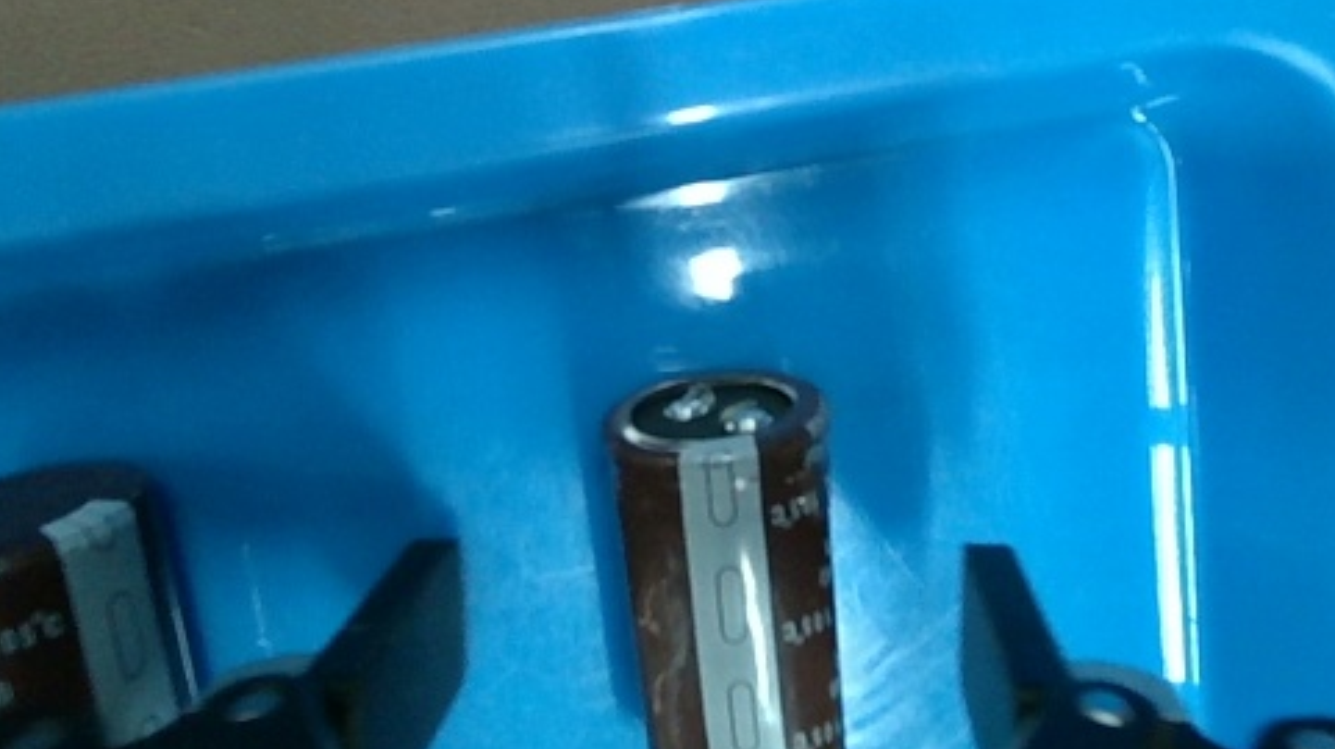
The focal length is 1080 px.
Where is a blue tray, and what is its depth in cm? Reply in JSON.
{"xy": [1092, 220], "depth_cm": 16.4}
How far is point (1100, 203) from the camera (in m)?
0.164
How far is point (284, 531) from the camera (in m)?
0.145
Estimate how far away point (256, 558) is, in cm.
14.5
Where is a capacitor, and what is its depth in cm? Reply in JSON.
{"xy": [723, 456], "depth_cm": 12.6}
